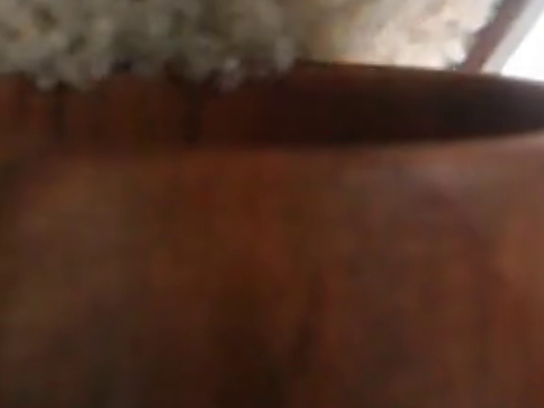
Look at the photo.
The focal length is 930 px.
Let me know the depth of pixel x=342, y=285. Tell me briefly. Approximately 0.067 m.
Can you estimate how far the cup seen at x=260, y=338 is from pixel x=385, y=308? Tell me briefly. ~0.009 m
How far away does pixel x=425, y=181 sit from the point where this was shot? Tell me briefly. 0.068 m, roughly.
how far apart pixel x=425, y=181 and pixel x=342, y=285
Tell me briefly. They're about 0.010 m apart.
